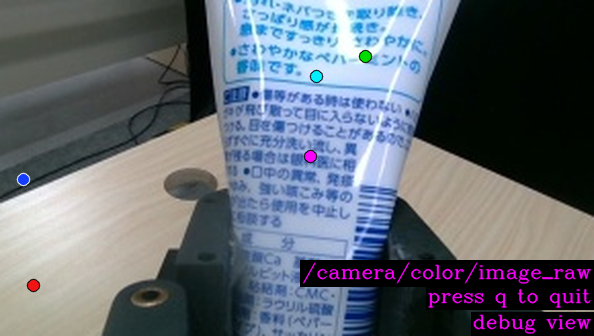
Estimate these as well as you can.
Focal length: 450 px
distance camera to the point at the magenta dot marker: 7.7 centimetres
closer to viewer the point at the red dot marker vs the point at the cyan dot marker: the point at the cyan dot marker
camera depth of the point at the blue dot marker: 141.2 centimetres
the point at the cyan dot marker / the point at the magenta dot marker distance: 1.4 centimetres
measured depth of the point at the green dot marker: 7.8 centimetres
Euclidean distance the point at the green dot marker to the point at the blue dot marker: 162.7 centimetres
